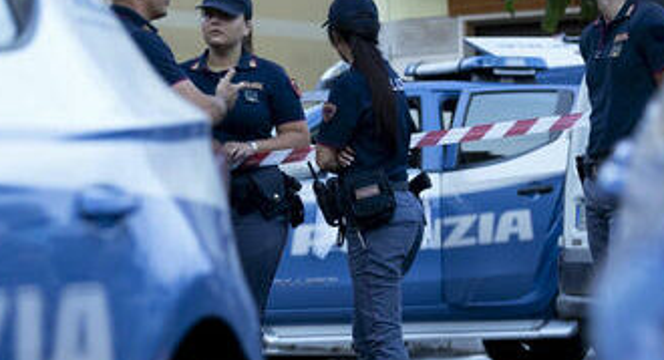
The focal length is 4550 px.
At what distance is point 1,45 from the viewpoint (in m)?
6.35

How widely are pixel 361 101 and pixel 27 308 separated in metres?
9.81

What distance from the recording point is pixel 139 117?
6.89 meters

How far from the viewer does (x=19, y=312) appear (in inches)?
231

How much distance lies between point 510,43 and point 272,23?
24739 millimetres

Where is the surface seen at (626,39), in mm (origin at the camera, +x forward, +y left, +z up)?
(14743, -952, 455)

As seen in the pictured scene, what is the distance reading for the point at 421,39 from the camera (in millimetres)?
58038

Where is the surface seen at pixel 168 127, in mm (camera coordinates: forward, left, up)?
(7128, 257, 82)

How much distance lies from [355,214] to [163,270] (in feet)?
29.4

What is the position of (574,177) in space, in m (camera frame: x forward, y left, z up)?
(22.35, -1.19, 0.01)

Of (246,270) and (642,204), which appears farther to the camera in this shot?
(246,270)

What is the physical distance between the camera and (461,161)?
23776 mm

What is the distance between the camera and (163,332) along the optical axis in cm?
658

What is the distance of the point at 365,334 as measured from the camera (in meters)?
16.0

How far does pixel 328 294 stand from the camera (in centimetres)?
2395

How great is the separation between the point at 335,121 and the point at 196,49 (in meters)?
38.8

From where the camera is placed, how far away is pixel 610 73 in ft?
48.8

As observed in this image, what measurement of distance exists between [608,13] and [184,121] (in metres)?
7.85

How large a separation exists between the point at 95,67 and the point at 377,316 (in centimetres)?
912
